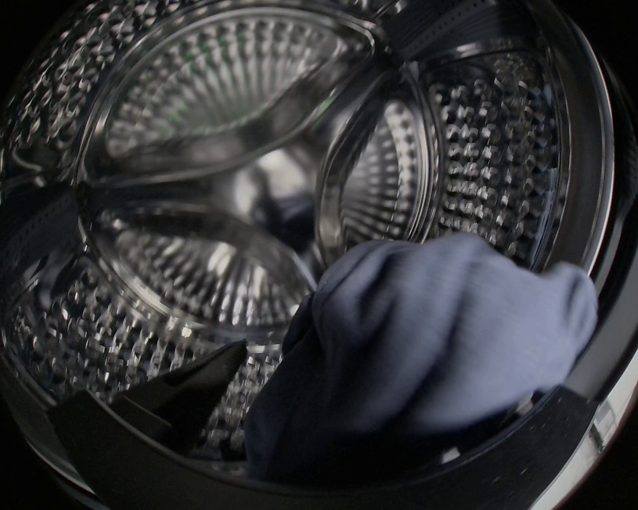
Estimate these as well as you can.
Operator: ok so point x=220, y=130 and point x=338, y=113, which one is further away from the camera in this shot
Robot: Point x=338, y=113
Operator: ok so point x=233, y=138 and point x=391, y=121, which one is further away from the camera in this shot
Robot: Point x=391, y=121
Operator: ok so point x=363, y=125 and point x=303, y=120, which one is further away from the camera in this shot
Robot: Point x=363, y=125
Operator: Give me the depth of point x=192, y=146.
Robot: ~12.3 cm
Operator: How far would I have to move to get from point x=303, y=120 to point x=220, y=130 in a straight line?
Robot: ~7.9 cm
